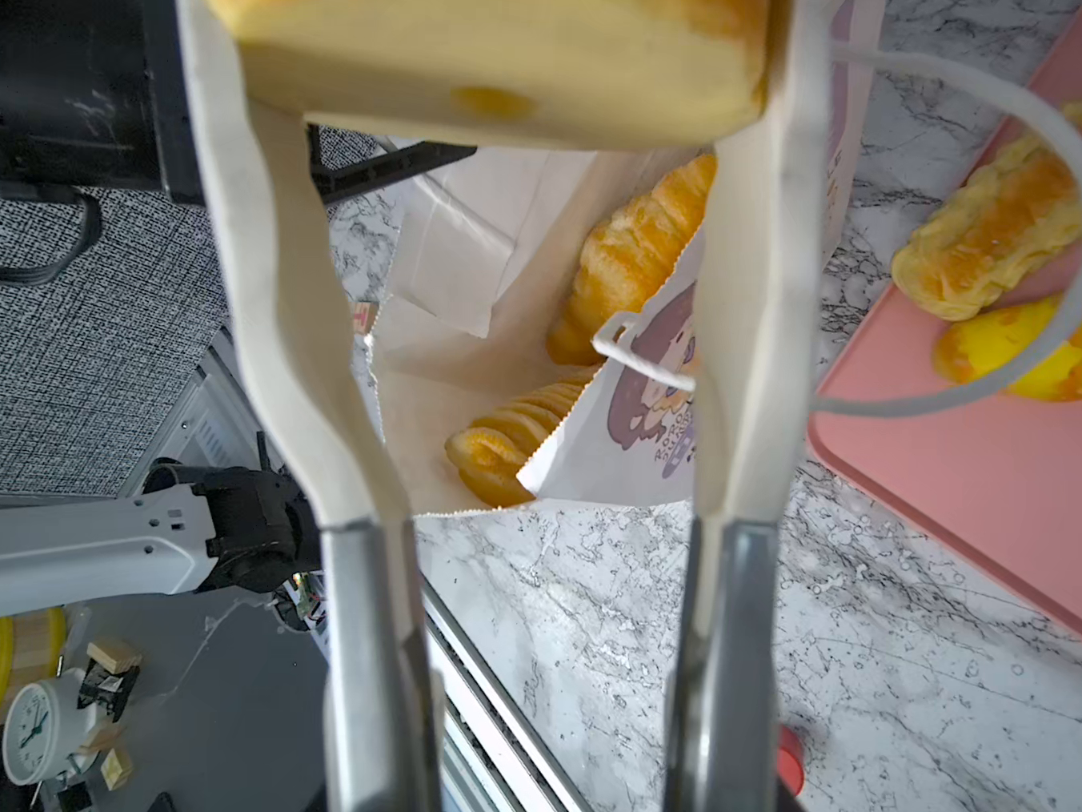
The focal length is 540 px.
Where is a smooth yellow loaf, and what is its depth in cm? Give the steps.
Position in the image: (555, 45)
Edge pixels: (242, 46), (765, 46)
Size in pixels = 765 - 242 = 523 px
Actual size ≈ 6.4 cm
Depth = focal length · actual size / size in pixels = 540 · 6.4 / 523 = 6.6 cm
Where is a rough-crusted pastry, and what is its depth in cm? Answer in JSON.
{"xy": [1013, 218], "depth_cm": 32.0}
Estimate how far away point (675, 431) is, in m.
0.256
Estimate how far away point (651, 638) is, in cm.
41.0
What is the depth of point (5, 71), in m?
0.136
